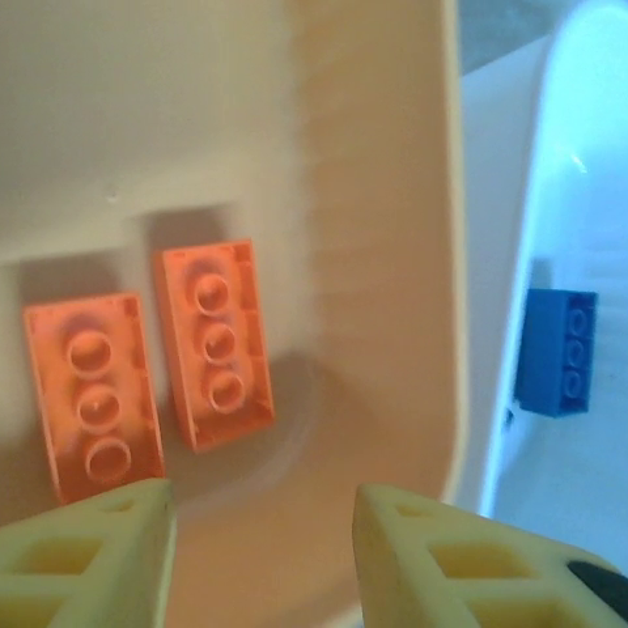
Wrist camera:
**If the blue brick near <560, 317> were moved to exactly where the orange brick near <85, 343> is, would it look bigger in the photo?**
yes

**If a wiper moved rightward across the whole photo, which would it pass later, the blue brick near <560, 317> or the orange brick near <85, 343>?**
the blue brick

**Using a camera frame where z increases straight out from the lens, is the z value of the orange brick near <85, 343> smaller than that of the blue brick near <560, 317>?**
yes

